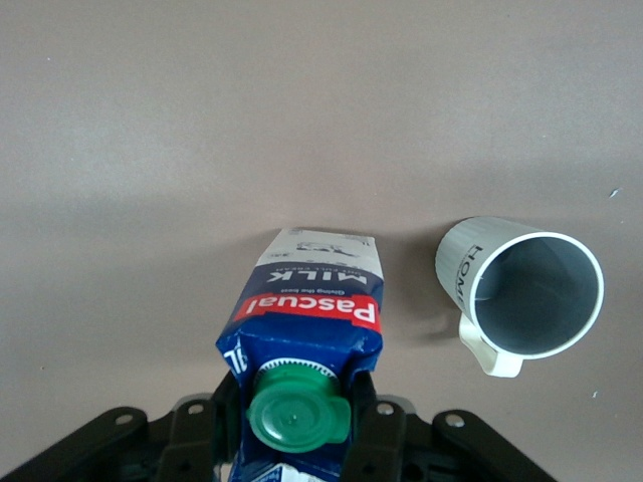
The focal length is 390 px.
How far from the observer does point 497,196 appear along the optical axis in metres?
0.32

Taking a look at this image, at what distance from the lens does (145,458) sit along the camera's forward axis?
0.10 metres

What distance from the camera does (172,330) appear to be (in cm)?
35.1

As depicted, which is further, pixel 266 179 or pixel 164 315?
pixel 164 315

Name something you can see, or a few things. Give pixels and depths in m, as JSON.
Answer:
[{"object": "milk", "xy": [302, 342], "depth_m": 0.136}]

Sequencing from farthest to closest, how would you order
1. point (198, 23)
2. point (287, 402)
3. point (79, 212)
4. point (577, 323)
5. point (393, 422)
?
point (79, 212), point (198, 23), point (577, 323), point (287, 402), point (393, 422)

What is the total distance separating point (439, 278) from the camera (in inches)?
12.79

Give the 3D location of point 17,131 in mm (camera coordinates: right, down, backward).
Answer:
(-253, -94, -318)

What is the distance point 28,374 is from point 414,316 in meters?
0.36

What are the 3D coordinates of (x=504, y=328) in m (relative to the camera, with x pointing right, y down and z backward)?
(0.132, 0.061, -0.284)

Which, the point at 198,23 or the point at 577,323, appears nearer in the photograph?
the point at 577,323

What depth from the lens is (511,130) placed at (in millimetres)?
312

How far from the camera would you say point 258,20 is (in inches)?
11.75

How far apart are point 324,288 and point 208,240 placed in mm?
192

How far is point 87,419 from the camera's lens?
1.218 feet

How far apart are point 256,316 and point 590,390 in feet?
1.18

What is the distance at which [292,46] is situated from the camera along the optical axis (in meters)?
0.30

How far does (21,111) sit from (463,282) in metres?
0.37
